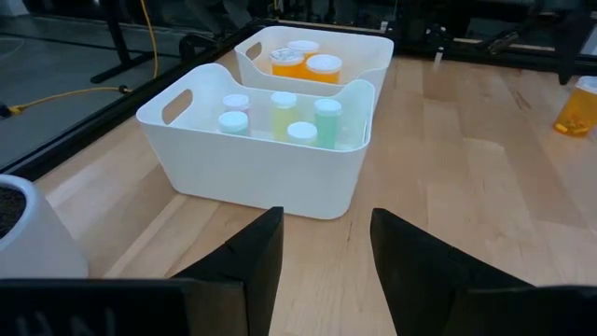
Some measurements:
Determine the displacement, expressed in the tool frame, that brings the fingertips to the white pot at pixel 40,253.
Left 161 millimetres, down 48 millimetres, forward 49 millimetres.
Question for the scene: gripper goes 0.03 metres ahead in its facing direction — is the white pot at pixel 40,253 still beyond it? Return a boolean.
True
